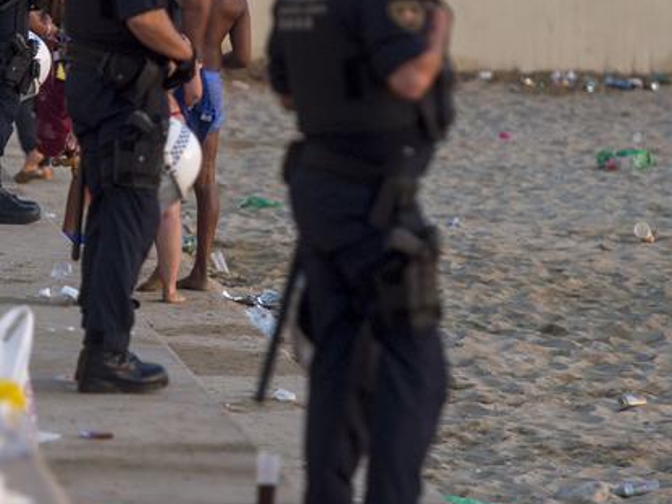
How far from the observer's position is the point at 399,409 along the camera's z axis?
1242cm

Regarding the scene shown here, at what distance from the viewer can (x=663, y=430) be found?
68.8 feet

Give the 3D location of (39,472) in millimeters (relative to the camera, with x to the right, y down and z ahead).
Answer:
(-677, 504, 11865)

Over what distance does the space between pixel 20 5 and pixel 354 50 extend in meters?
10.2

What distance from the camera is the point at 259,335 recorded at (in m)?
21.9

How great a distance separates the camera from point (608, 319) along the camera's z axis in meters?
25.7

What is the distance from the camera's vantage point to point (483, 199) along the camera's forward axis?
3359 centimetres

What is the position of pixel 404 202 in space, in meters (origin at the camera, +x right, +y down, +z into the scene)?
(0.16, -0.12, 12.49)

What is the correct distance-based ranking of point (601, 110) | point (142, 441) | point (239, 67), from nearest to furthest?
1. point (142, 441)
2. point (239, 67)
3. point (601, 110)

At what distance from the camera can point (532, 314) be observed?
2592 centimetres

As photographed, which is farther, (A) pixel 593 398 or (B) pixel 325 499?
(A) pixel 593 398

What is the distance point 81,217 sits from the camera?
2252 cm

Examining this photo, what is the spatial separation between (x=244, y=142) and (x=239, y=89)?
699 centimetres

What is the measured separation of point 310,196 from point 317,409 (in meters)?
0.52

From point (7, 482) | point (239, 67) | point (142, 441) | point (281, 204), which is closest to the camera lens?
point (7, 482)

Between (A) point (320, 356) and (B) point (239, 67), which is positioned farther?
(B) point (239, 67)

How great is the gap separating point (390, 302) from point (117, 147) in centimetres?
449

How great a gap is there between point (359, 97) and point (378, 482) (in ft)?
3.06

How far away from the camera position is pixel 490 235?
30681 mm

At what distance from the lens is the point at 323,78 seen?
1253cm

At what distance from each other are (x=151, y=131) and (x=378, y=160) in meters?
4.28

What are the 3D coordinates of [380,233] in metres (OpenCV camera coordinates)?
(0.11, -0.04, 12.41)
